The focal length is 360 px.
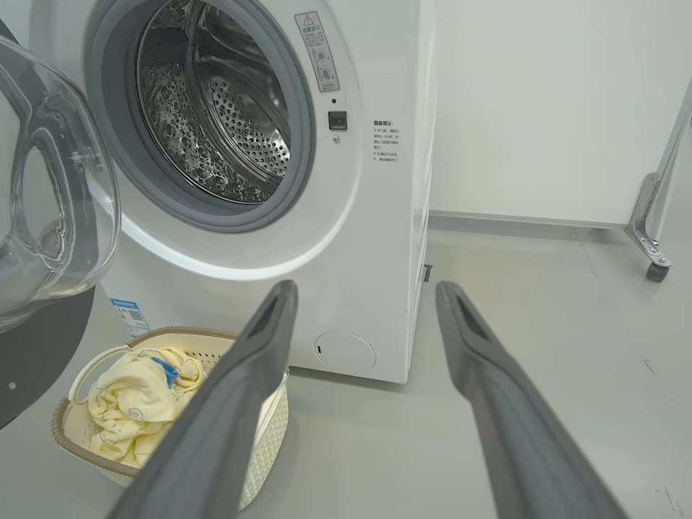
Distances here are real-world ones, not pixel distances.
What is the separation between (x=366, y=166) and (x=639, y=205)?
0.941m

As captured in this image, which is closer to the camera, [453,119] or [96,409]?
[96,409]

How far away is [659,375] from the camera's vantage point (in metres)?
0.627

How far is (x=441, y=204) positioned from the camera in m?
1.079

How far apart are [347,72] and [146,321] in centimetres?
58.5

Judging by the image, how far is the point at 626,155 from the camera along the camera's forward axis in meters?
0.897

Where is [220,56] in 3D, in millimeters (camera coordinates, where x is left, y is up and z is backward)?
(264, 424, -765)

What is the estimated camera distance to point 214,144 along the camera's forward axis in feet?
2.429

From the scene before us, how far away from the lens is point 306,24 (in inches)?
15.17

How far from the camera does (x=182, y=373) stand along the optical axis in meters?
0.573

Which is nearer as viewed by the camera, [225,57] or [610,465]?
[610,465]

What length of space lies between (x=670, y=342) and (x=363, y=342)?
665 mm

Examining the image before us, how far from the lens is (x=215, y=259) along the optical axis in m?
0.581

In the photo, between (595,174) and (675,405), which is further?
(595,174)

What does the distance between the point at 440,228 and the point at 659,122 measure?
0.613 m

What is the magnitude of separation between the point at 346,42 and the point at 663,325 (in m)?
0.872

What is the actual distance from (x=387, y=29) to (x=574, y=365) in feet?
2.191

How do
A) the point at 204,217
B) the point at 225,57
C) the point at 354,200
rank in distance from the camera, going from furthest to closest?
the point at 225,57
the point at 204,217
the point at 354,200

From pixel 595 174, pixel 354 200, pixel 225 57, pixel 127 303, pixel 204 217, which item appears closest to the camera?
pixel 354 200

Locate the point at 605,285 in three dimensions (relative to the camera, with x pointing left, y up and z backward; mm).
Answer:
(-664, -66, -878)

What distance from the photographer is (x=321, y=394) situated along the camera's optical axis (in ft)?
2.093

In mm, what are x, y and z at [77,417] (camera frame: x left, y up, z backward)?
(377, -220, -472)

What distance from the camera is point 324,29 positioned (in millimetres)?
382
